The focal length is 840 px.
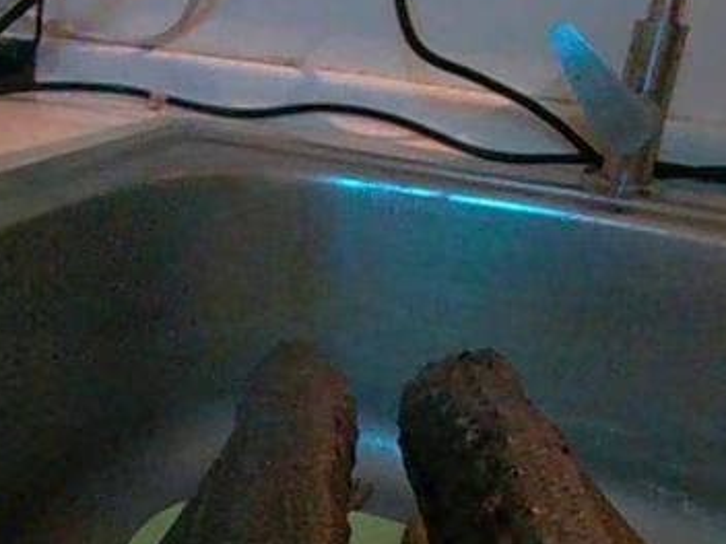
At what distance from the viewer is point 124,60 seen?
0.557 m

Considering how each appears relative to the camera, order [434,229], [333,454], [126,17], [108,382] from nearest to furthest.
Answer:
1. [333,454]
2. [108,382]
3. [434,229]
4. [126,17]

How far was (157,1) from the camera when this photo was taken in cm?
55.0

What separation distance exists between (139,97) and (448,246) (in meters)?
0.242

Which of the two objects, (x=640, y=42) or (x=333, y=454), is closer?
(x=333, y=454)

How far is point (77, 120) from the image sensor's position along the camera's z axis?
492mm

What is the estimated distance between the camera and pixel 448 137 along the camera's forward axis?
503 mm

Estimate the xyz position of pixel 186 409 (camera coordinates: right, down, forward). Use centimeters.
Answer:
(-9.5, 7.4, 43.7)

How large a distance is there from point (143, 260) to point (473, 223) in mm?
170

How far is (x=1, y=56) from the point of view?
1.763ft

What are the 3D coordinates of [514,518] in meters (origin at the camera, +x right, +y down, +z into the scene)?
(0.013, 0.021, 0.070)

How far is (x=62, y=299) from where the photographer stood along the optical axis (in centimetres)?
35.4

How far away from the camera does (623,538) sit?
0.069m

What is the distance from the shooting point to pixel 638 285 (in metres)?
0.421

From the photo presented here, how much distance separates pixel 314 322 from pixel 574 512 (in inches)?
15.40

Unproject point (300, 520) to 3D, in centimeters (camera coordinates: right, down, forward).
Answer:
(-0.5, 2.1, 6.7)

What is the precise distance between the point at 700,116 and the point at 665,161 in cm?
3.3

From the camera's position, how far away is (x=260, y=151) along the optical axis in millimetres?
464

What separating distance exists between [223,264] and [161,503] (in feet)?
0.419

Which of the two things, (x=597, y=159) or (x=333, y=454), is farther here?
(x=597, y=159)

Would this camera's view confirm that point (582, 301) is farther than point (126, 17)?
No

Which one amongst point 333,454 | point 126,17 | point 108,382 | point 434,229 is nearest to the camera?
point 333,454

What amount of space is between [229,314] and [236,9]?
214 millimetres
